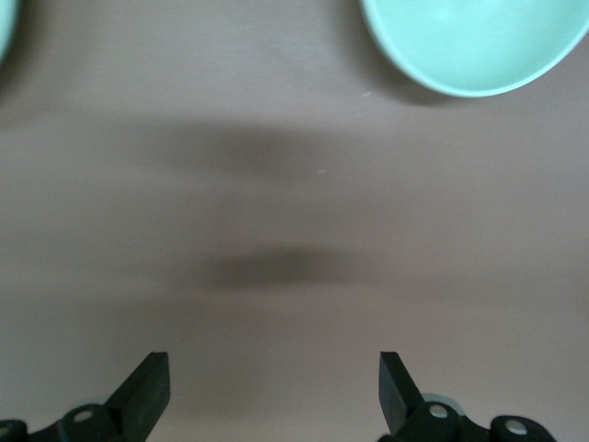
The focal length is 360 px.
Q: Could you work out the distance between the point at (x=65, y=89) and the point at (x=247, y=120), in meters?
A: As the crow flies, the point at (x=65, y=89) to the point at (x=247, y=120) is 0.118m.
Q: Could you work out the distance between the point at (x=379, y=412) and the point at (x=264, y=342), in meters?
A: As the crow flies, the point at (x=379, y=412) to the point at (x=264, y=342) is 0.144m.
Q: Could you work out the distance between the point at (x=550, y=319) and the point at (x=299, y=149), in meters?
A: As the crow flies, the point at (x=550, y=319) to the point at (x=299, y=149) is 0.284m.
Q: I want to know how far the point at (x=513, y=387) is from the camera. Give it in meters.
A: Seen from the camera, the point at (x=513, y=387) lies at a depth of 0.357m.
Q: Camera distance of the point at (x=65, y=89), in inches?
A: The distance from the camera to the point at (x=65, y=89) is 9.0in.
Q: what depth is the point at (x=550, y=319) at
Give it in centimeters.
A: Relative to the camera, the point at (x=550, y=319) sits at a depth of 33.0cm.
